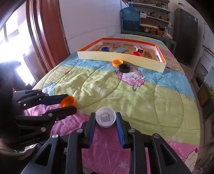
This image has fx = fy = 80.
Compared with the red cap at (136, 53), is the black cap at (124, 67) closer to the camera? yes
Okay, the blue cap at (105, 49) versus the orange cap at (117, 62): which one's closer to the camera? orange cap
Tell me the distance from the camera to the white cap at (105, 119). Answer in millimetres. 115
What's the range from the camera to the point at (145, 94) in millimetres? 153
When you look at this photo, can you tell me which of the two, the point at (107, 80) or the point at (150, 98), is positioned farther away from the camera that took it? point at (107, 80)
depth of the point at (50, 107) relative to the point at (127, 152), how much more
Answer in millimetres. 59
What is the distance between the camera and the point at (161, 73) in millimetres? 196
